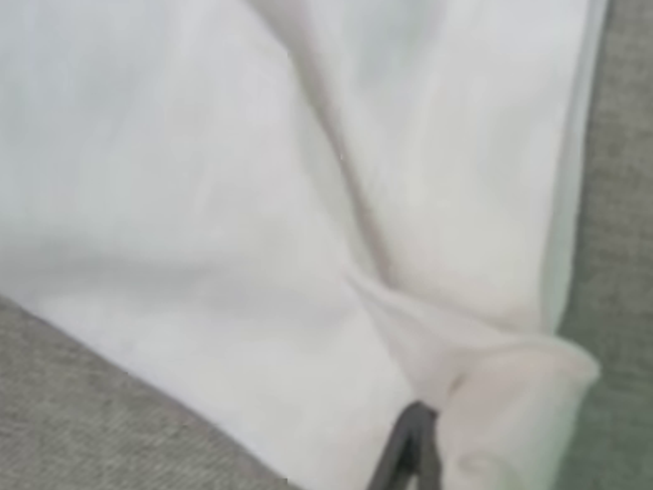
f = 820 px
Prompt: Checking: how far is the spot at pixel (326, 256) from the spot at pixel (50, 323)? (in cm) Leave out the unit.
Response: 4

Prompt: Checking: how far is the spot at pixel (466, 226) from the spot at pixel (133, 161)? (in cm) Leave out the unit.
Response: 4

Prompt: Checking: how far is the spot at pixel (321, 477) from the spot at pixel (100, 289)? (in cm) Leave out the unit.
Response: 4

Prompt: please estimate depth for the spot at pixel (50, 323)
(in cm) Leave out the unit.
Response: 12

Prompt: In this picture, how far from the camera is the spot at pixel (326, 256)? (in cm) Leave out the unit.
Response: 10

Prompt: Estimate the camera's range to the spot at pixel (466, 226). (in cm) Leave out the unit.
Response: 10

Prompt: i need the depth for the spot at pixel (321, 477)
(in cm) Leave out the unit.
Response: 11

